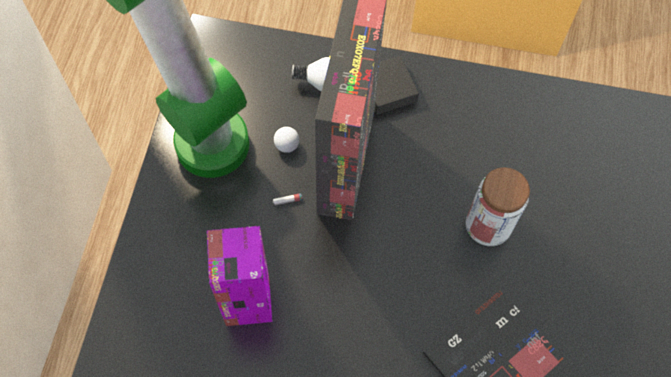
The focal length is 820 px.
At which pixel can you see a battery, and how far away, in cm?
(287, 199), 126.4 cm

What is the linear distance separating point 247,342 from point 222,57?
0.490 metres

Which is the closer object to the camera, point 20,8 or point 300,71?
point 300,71

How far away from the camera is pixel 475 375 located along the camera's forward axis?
3.783 ft

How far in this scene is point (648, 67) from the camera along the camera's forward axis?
2309 mm

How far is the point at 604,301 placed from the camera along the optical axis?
1213 mm

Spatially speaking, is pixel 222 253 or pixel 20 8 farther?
pixel 20 8

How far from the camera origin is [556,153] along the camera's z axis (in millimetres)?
1316

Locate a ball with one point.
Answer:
[286,139]

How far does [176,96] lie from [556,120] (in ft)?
2.023

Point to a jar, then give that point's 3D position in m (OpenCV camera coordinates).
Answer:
(497, 206), at (0.222, 0.025, 1.126)

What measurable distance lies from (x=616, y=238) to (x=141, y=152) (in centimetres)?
132.5

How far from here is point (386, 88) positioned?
133.2cm

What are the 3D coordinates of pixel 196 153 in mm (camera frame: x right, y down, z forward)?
(-214, -54, 1267)

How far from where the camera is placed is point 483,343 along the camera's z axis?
1.173m

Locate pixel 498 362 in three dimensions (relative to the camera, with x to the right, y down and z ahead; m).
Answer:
(0.230, 0.246, 1.162)

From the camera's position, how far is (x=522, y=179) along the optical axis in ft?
3.751

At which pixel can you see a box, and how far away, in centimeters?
(240,275), 101.1 centimeters

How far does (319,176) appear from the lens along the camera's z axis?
1.144m

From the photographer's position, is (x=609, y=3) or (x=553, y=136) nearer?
(x=553, y=136)

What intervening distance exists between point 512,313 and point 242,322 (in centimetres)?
39.1
